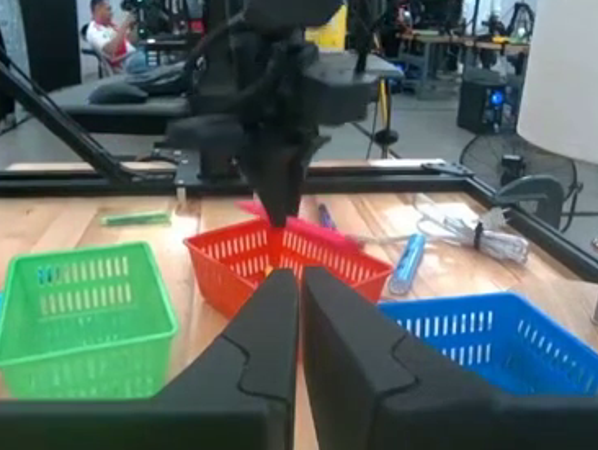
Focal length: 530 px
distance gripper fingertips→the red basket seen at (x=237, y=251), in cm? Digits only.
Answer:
40
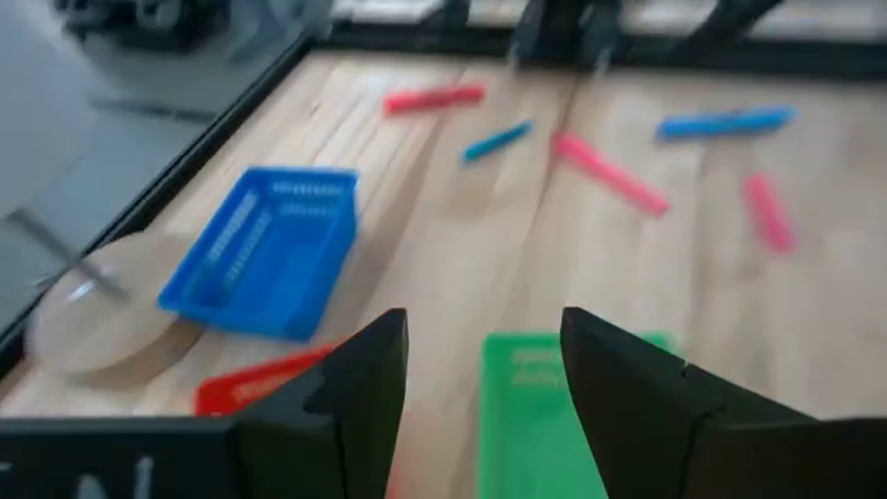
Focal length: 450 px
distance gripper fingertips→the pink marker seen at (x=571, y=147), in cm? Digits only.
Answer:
38
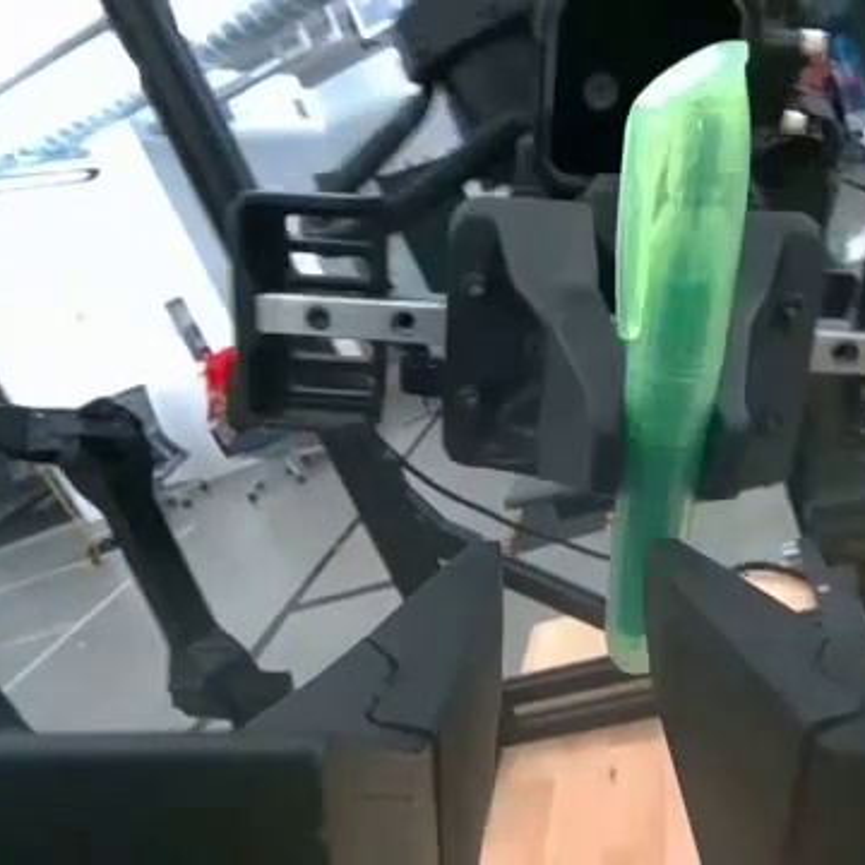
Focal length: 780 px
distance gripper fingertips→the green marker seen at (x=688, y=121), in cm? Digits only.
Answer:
6
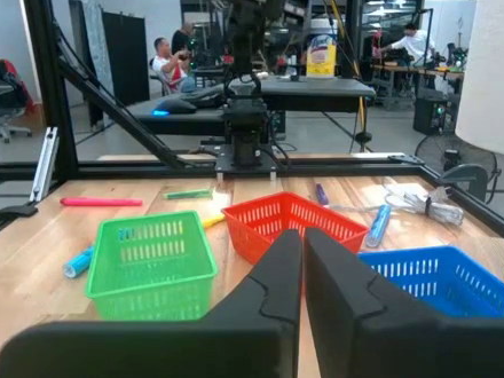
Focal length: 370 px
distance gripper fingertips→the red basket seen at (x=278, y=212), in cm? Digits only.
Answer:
41
